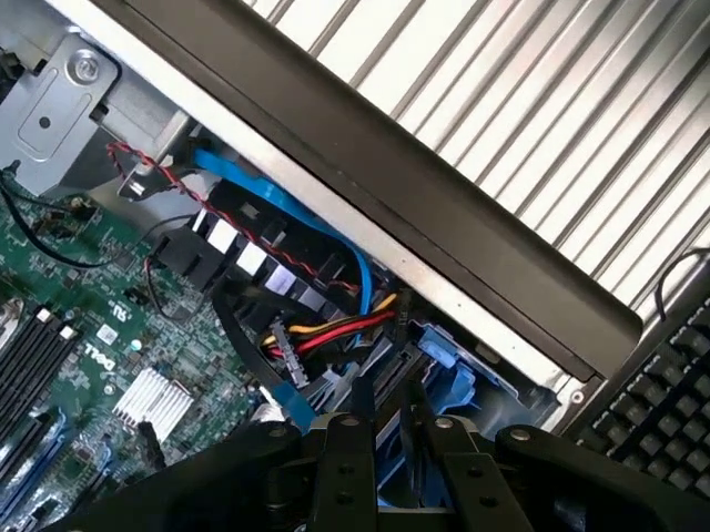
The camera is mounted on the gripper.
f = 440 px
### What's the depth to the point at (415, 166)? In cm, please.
That's 17.0 centimetres.

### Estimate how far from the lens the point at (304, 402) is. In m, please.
Looks like 0.152 metres.

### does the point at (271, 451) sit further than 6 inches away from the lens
no

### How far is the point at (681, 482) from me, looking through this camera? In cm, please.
Its depth is about 31.9 centimetres.

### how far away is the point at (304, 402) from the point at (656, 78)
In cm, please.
Roughly 36.2 centimetres in a straight line.

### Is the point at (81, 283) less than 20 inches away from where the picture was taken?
yes

